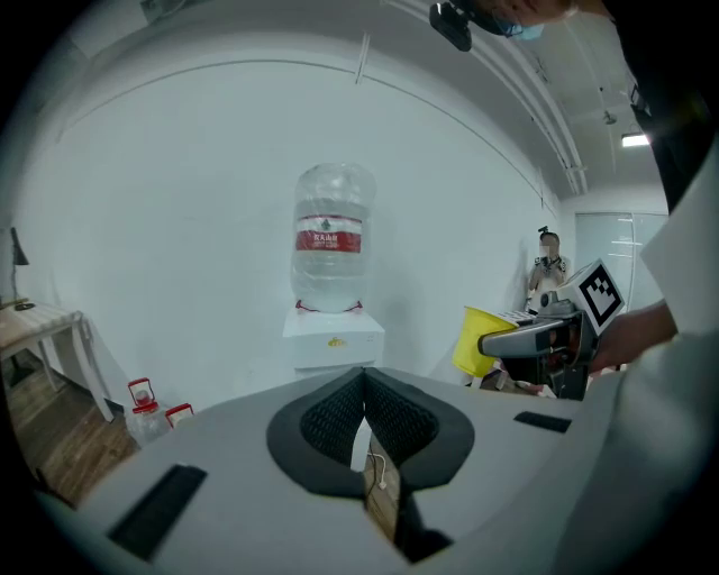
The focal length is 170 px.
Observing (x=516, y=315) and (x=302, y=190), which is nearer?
(x=302, y=190)

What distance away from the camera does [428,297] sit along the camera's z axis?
0.85 meters

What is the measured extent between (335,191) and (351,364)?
1.561 ft

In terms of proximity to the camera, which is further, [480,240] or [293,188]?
[480,240]

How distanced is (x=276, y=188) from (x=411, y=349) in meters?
0.98

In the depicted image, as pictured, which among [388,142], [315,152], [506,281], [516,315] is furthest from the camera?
[506,281]

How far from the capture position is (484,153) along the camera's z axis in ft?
2.90

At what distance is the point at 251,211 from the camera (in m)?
0.52

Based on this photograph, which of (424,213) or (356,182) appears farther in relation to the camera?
(424,213)

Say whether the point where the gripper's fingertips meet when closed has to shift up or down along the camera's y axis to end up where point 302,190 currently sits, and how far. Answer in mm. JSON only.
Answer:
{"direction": "up", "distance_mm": 327}

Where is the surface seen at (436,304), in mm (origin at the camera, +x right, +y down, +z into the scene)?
(415, 94, 884)

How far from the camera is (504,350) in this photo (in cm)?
13.2

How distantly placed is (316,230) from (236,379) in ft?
2.33

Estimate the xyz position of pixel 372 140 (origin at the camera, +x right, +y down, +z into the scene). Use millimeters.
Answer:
(52, -666, 625)

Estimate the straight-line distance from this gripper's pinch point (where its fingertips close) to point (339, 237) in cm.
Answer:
37.0

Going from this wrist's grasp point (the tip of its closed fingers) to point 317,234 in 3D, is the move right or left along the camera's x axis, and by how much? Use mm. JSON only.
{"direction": "left", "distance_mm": 120}

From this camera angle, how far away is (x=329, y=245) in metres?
0.42

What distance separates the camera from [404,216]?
2.419 feet

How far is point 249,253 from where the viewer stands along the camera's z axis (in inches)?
21.47

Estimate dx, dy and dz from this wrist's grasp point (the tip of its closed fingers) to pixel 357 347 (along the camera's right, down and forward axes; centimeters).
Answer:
(-1.6, 11.0, 33.7)

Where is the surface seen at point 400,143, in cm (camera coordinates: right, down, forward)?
(19.3, -70.8, 66.9)

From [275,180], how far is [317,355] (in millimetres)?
623

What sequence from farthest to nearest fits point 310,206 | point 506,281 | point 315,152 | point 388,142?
point 506,281, point 388,142, point 315,152, point 310,206

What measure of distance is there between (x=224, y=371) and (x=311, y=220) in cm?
71.3

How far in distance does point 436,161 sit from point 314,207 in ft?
2.61

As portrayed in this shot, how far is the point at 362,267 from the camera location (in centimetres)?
50.1

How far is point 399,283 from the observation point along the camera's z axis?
0.78 metres
